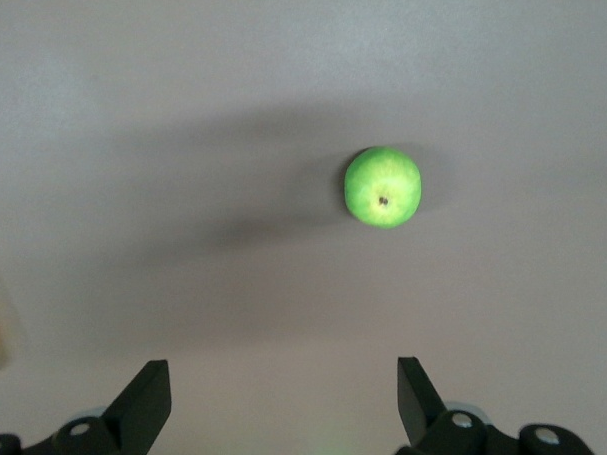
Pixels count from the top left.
- Which one is farther, camera-wise: the point at (294, 182) or the apple at (384, 187)? Answer in a sentence.
- The point at (294, 182) is further.
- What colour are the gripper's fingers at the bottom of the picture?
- The gripper's fingers are black.
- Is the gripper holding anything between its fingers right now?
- No, it's empty.
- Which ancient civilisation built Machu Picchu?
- The Inca
- Is it the case that the point at (509, 341) is closer to the camera than the point at (389, 63)?
- Nope.
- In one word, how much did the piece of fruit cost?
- Unknown
